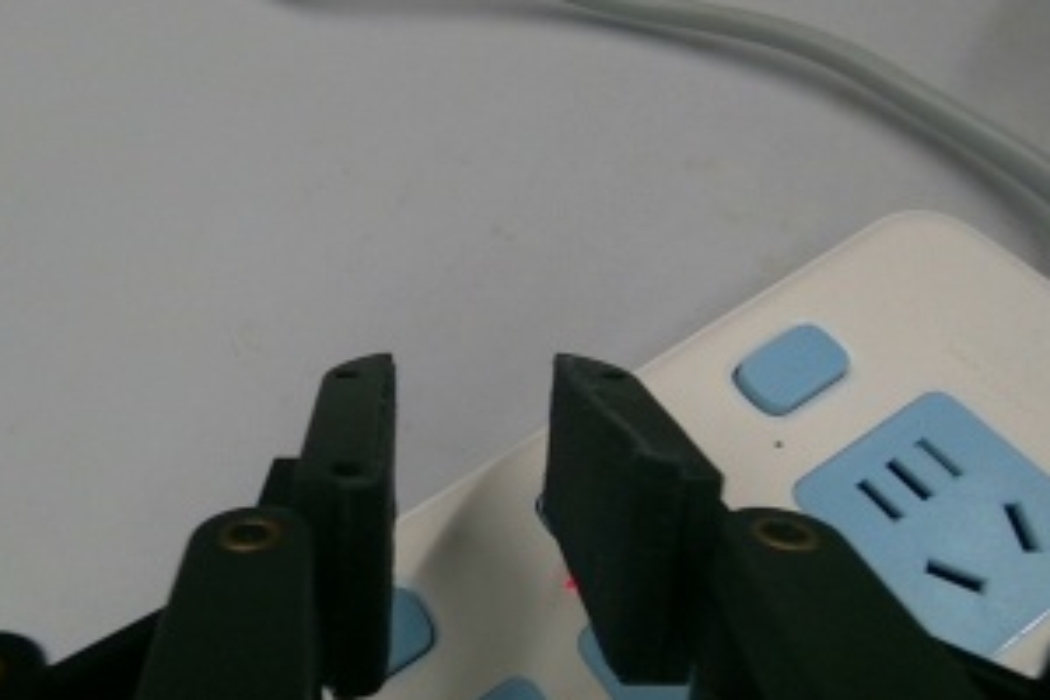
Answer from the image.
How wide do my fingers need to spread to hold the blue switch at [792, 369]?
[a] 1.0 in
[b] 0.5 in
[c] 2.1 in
b
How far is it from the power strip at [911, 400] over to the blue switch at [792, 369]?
0.7 in
